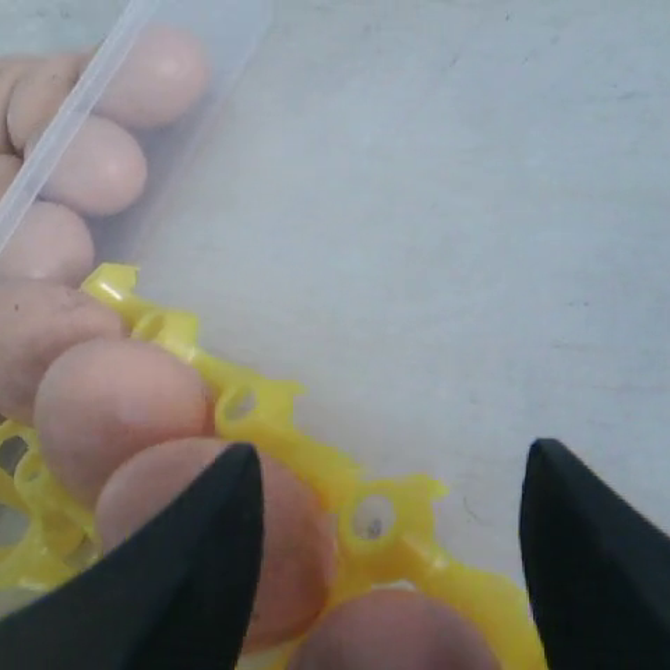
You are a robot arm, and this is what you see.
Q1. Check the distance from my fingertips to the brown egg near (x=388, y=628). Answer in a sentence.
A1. Distance is 0.023 m.

